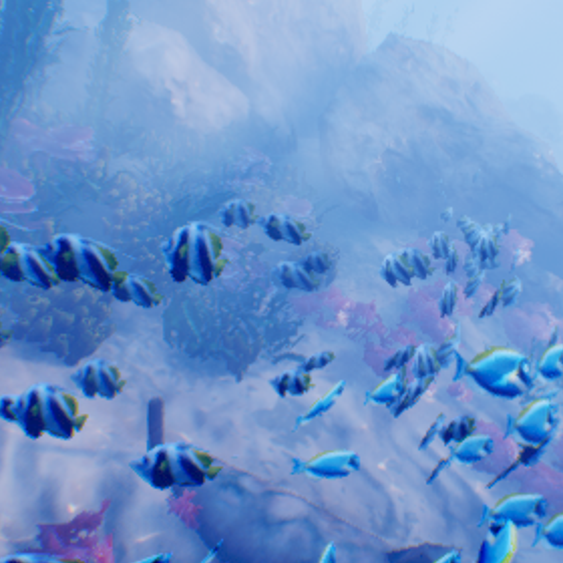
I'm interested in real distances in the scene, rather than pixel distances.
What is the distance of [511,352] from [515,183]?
14.0 meters

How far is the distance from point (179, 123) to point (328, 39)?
284 inches

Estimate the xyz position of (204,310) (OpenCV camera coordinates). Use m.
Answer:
(-1.25, 0.47, 12.07)

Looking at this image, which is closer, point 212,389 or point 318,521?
point 318,521

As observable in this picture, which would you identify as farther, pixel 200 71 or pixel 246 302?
pixel 200 71

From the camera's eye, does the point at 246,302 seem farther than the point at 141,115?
No

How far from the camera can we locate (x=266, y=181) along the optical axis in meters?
17.3

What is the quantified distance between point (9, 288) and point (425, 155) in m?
12.2

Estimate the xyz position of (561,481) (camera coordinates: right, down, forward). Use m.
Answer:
(4.85, 3.44, 10.61)

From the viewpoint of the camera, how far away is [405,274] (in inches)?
361

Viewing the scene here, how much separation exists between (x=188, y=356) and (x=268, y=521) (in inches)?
157

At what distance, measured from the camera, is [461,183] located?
18046 millimetres

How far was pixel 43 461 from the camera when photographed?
834 cm

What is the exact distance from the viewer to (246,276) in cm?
1355

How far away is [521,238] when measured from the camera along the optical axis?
16414 millimetres

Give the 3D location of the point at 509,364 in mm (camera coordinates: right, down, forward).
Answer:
(2127, 768, 5723)

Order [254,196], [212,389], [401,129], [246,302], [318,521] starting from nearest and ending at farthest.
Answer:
[318,521]
[212,389]
[246,302]
[254,196]
[401,129]

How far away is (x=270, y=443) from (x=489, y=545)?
6536 millimetres

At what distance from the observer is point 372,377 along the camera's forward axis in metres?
12.4

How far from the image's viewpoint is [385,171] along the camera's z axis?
1812 centimetres

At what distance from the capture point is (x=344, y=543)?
778cm

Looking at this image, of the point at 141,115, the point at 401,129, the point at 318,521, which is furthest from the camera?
the point at 401,129

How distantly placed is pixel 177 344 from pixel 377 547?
5114mm
